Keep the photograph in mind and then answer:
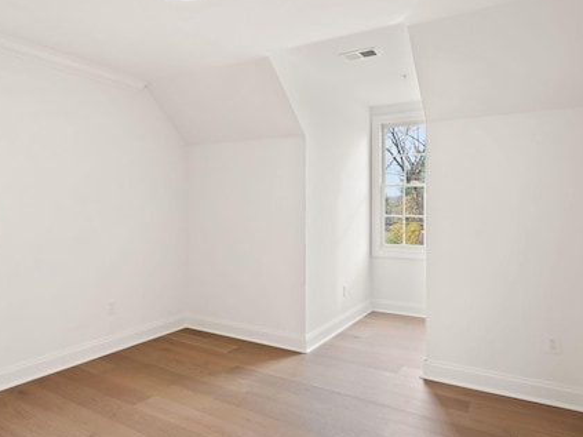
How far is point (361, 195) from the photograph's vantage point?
17.5 ft

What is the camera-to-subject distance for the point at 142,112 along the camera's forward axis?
411 cm

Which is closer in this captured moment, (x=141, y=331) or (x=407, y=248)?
(x=141, y=331)

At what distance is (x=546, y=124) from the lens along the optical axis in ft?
10.2

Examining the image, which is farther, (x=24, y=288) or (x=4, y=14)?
(x=24, y=288)

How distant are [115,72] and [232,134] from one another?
1.23 meters

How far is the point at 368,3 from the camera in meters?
2.55

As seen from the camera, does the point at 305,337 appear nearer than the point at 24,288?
No

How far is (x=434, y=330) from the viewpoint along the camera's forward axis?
11.5 feet

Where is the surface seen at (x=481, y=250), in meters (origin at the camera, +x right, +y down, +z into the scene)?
(1.41, 0.23, 3.36)

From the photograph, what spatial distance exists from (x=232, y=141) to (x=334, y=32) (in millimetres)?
1731

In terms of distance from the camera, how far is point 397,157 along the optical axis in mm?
5581

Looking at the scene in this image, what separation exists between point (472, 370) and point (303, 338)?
1.41 metres

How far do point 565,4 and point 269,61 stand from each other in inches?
76.4

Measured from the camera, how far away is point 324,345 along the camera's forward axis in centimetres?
423

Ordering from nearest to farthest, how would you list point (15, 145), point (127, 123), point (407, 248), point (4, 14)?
1. point (4, 14)
2. point (15, 145)
3. point (127, 123)
4. point (407, 248)

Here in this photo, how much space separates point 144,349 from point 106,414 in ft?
4.07

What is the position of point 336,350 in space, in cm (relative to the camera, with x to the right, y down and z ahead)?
(41, 123, 408)

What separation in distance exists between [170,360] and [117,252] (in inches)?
43.2

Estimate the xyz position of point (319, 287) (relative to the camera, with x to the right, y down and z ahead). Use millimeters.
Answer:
(260, 679, 4311)

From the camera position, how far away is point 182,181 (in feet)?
15.3

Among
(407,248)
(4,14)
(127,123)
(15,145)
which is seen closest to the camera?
(4,14)

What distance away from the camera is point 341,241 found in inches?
189
